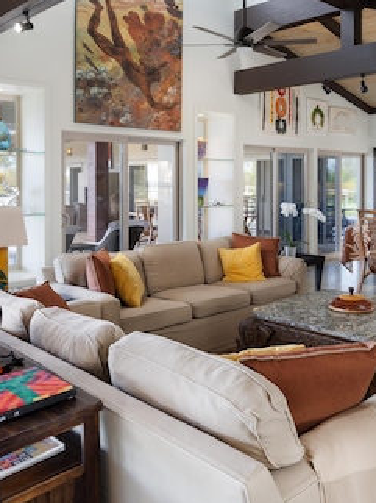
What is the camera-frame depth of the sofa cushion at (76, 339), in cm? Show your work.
Edges: (29, 321), (107, 351)
Real size parallel to the image plane ≈ 32.7 cm
Size in pixels = sqrt((107 - 29)^2 + (351 - 321)^2) = 84 px
Focal length ≈ 510 px
Depth = focal length * real size / size in pixels = 510 * 32.7 / 84 = 198.5 cm
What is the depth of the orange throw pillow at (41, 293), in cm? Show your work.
Edges: (18, 290), (69, 308)
Real size parallel to the image plane ≈ 31.2 cm
Size in pixels = sqrt((69 - 18)^2 + (308 - 290)^2) = 54 px
Depth = focal length * real size / size in pixels = 510 * 31.2 / 54 = 294.7 cm
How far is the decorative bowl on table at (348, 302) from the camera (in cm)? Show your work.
Edges: (329, 303), (373, 304)
Real size parallel to the image plane ≈ 31.0 cm
Size in pixels = sqrt((373 - 329)^2 + (304 - 303)^2) = 44 px
Depth = focal length * real size / size in pixels = 510 * 31.0 / 44 = 359.3 cm
